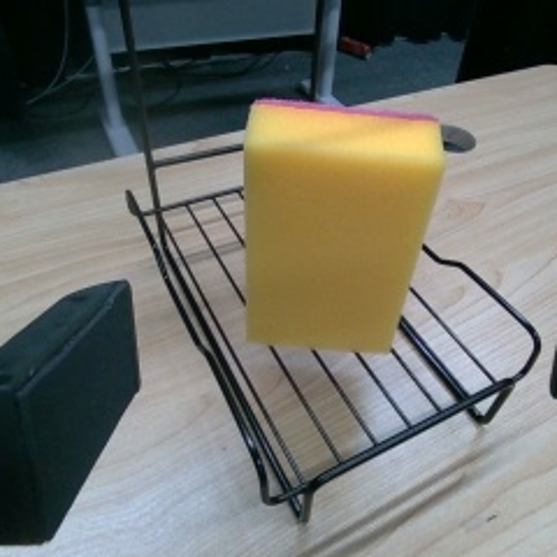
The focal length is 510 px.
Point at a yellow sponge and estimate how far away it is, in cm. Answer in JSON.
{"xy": [344, 165], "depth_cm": 17.0}
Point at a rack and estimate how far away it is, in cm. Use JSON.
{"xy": [326, 407], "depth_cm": 26.2}
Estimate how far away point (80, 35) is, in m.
1.686
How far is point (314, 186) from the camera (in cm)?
17.6
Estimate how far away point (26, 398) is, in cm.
6.2
